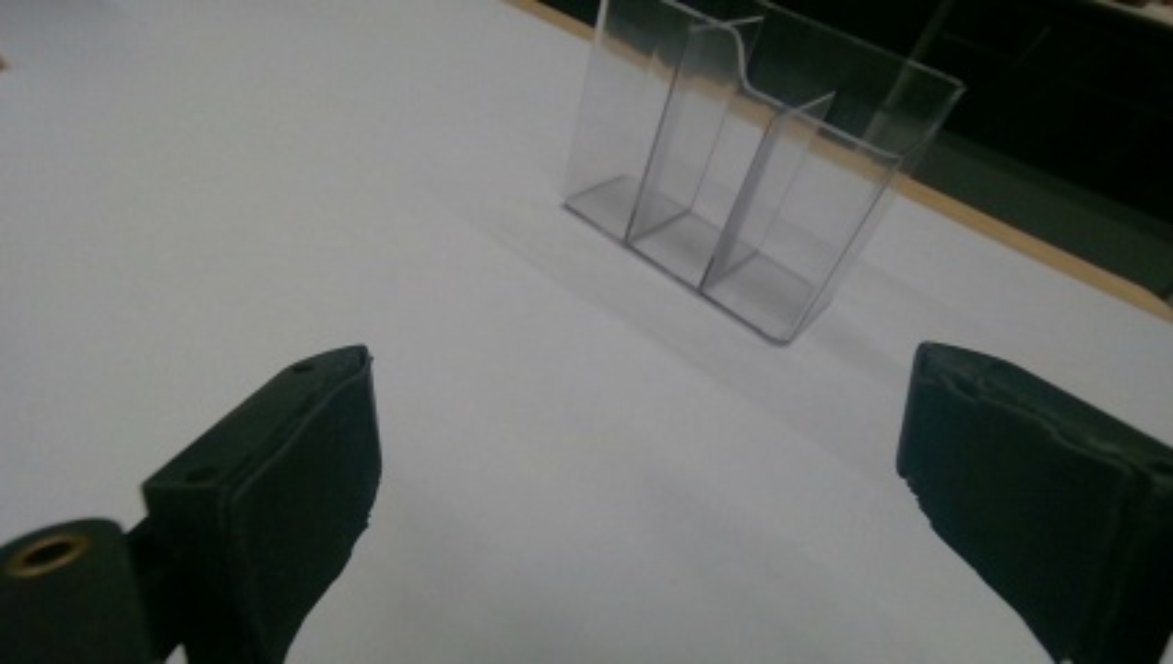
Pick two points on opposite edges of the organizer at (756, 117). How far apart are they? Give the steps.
Actual size ≈ 12.9 cm
Edge pixels: (595, 42), (876, 219)
Size in the image = √((876 - 595)² + (219 - 42)²) = 332 px
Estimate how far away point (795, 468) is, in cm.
20.1
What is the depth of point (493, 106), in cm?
36.2
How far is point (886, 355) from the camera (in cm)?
26.0
